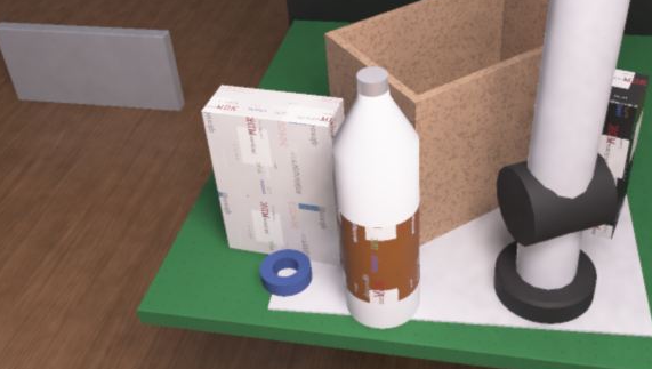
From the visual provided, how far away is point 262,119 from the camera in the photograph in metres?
0.887

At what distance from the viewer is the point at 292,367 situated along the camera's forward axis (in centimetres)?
165.5

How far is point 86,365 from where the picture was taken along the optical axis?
170.4 cm

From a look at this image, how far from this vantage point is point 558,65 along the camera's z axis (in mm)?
714

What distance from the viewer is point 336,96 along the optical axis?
1.058 metres

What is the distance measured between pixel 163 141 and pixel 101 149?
180 mm

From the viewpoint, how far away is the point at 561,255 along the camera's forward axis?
86.3cm

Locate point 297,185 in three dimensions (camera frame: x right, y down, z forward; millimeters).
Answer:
(-33, 1, 935)

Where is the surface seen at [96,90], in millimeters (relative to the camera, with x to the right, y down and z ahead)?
(-703, -287, 2458)

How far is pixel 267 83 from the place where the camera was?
1354 millimetres

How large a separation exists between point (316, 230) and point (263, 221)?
0.229 ft

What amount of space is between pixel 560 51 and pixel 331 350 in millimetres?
1099

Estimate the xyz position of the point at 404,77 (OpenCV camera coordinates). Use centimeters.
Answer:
(11.0, -15.0, 111.1)

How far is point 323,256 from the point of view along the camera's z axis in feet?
3.271

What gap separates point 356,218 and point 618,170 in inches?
13.26

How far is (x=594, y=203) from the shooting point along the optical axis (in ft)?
2.678

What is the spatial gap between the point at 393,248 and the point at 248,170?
0.689 ft

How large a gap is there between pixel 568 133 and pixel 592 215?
4.53 inches
